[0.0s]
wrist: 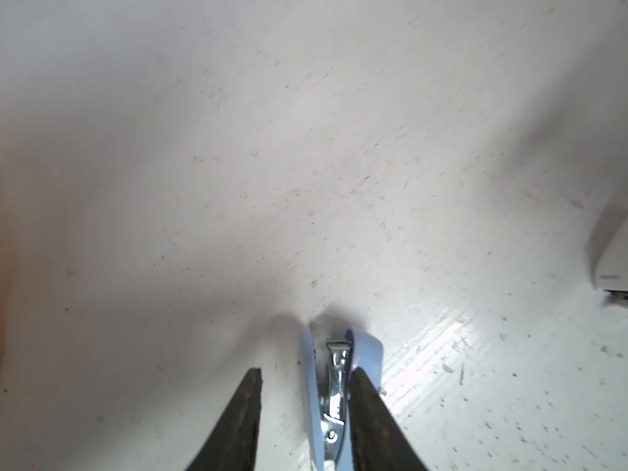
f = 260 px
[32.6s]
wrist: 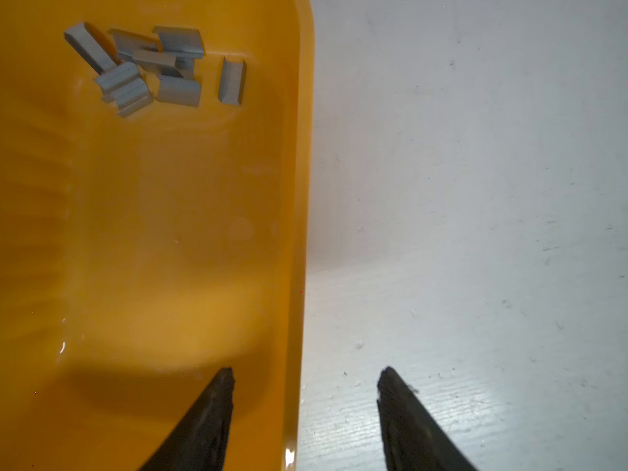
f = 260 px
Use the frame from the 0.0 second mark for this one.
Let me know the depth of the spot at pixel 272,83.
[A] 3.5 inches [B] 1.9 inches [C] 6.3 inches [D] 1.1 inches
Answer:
[C] 6.3 inches
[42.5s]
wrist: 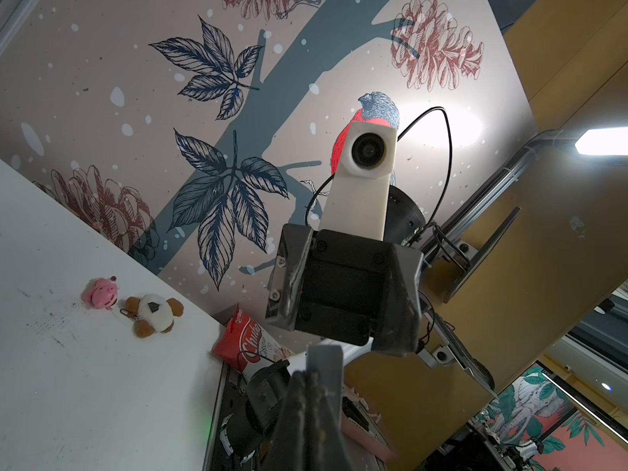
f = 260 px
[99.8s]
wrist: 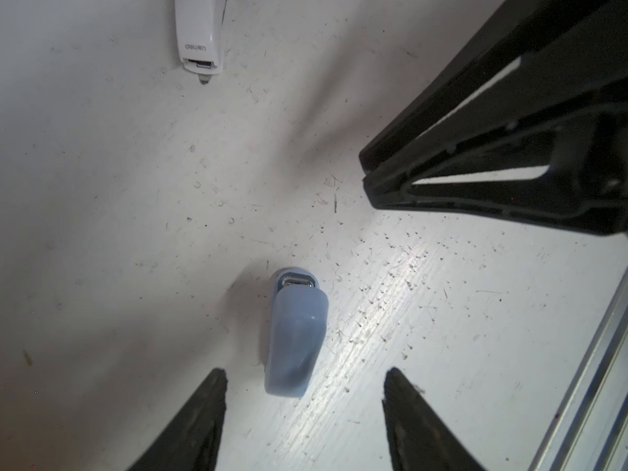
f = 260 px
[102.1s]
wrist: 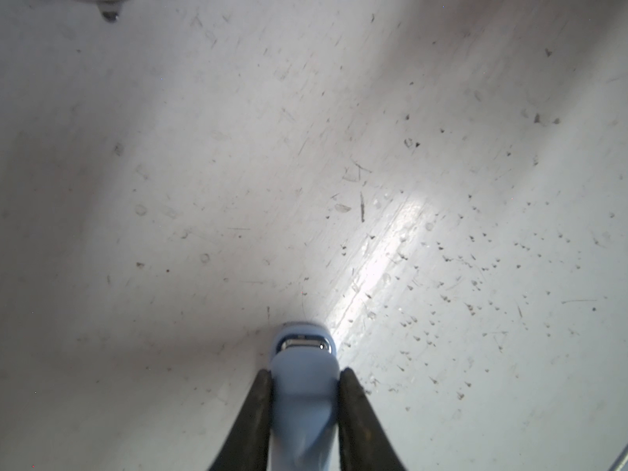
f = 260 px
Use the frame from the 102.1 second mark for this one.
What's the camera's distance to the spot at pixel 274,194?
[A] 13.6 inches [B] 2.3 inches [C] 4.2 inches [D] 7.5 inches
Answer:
[C] 4.2 inches
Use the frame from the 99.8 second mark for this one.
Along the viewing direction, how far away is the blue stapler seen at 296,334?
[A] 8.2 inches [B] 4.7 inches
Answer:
[B] 4.7 inches
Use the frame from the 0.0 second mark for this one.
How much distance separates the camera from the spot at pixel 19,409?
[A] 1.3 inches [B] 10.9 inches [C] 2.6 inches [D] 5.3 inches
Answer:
[D] 5.3 inches
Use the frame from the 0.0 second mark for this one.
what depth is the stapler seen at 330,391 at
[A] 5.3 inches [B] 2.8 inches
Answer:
[A] 5.3 inches
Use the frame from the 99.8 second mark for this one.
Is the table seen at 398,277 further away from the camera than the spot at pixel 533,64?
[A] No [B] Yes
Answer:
[B] Yes
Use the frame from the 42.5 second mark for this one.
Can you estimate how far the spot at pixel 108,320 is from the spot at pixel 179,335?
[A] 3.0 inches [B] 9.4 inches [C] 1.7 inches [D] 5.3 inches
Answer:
[D] 5.3 inches
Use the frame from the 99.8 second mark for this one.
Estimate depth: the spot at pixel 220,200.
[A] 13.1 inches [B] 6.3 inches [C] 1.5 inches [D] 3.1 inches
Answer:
[B] 6.3 inches
